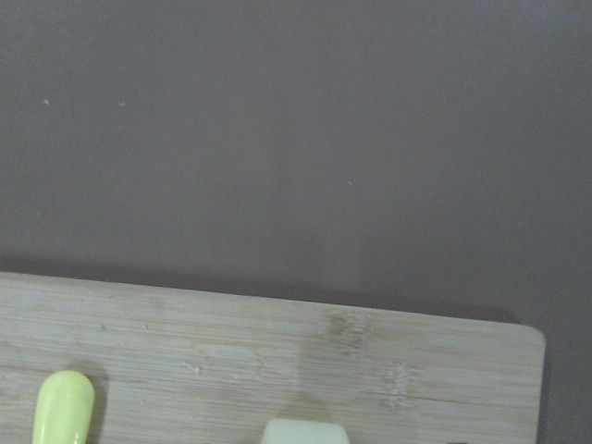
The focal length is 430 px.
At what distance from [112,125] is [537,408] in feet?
0.777

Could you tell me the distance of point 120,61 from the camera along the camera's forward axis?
0.209 meters

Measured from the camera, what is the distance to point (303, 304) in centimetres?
19.1

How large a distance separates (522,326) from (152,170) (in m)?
0.186

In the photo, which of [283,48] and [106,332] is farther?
[283,48]

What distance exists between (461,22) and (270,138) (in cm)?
10.9

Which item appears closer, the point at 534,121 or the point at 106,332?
the point at 106,332

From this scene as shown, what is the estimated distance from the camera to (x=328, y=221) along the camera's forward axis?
207 millimetres

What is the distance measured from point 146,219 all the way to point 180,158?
0.034 metres

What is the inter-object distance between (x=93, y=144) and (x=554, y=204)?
0.736ft

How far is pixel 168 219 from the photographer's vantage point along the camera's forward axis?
0.206 m

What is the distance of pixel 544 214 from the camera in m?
0.208

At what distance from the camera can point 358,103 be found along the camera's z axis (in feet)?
0.684

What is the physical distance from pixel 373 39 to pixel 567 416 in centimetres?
20.4

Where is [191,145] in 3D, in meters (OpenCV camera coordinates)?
(-0.050, -0.038, 0.207)

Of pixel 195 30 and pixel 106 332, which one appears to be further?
pixel 195 30

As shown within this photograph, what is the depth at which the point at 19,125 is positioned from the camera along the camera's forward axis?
8.16 inches

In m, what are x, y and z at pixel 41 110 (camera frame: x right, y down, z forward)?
(-0.124, -0.055, 0.208)

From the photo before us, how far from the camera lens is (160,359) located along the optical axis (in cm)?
18.9

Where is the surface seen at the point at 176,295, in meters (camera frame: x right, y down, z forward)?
(-0.053, 0.031, 0.191)

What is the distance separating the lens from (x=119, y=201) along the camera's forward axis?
0.206 meters
